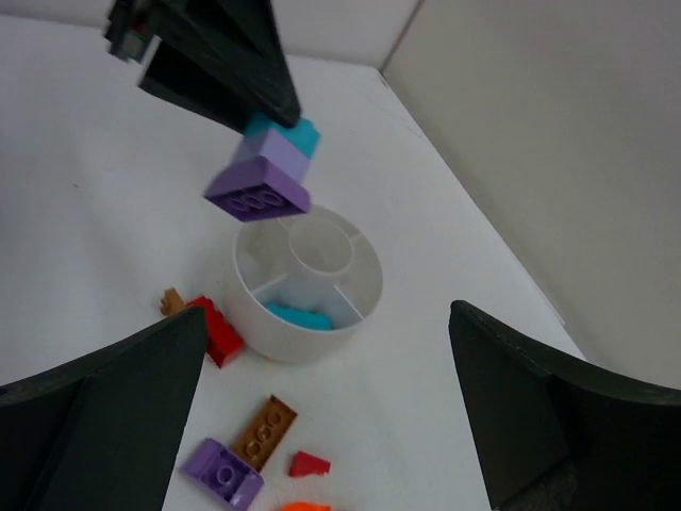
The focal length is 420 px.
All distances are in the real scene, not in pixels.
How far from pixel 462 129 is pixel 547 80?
0.169m

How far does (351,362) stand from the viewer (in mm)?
459

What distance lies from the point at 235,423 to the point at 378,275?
19.1 centimetres

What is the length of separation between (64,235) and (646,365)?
73.5 centimetres

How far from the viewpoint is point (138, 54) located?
21.1cm

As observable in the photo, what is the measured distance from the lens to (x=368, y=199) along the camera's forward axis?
24.81 inches

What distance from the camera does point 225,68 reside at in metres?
0.205

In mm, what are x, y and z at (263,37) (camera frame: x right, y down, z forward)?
(-42, -115, 218)

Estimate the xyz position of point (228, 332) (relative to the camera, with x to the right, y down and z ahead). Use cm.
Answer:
(-10.6, 6.9, 38.9)

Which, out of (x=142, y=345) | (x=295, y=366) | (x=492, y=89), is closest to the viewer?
(x=142, y=345)

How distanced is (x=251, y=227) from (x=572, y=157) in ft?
1.621

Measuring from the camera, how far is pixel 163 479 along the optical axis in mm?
112

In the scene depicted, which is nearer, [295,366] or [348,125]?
[295,366]

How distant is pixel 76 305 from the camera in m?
0.379

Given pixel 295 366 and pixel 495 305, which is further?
pixel 495 305

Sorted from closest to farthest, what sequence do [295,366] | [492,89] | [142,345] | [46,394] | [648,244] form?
[46,394]
[142,345]
[295,366]
[648,244]
[492,89]

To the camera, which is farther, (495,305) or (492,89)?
(492,89)

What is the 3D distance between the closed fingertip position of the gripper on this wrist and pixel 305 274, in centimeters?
21.5

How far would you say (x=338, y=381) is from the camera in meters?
0.439

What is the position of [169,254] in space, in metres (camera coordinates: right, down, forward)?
(-0.184, -0.004, 0.445)

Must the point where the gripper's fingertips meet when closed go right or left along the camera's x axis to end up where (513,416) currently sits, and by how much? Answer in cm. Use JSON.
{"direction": "right", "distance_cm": 4.4}

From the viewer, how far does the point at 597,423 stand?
63 millimetres

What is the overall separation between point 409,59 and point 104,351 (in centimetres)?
89.0

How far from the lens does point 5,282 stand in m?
0.366

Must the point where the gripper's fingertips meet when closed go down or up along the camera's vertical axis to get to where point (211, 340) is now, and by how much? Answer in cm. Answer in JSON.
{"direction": "down", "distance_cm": 5.5}

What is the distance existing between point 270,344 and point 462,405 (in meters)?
0.247

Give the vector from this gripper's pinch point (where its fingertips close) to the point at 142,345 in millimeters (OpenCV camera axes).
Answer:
(-45, 2, -45)
